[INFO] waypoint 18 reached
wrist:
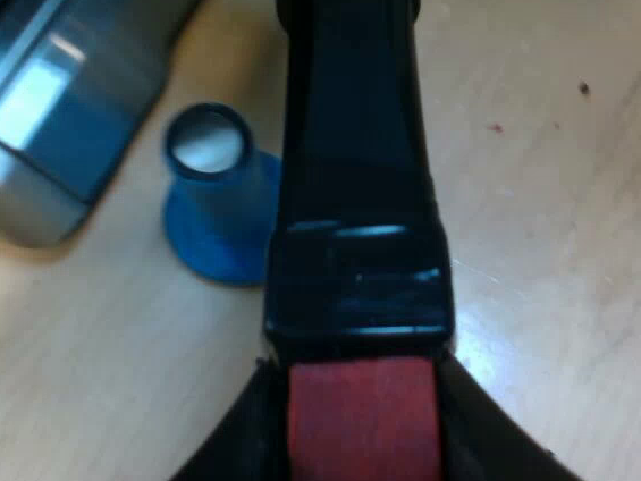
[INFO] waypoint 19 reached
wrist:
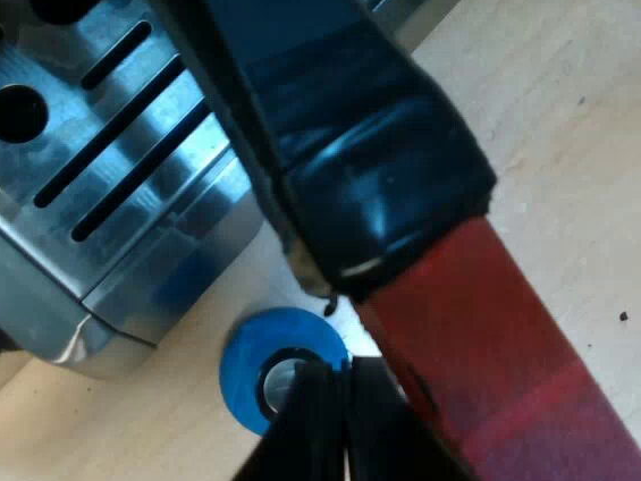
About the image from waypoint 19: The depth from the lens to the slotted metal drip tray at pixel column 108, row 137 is 0.220 m.
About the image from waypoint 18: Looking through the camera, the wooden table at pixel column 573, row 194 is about 0.260 m away.
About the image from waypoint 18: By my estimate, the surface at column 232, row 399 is 0.237 m from the camera.
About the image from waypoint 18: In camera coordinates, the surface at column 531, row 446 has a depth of 0.085 m.
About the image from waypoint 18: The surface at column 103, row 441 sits 0.233 m from the camera.
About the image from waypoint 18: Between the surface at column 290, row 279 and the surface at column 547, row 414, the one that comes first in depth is the surface at column 290, row 279.
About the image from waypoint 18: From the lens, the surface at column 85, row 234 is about 0.254 m away.
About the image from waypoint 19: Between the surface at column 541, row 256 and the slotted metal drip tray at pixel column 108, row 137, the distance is 0.181 m.
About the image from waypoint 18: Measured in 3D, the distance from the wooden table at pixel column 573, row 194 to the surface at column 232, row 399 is 0.147 m.
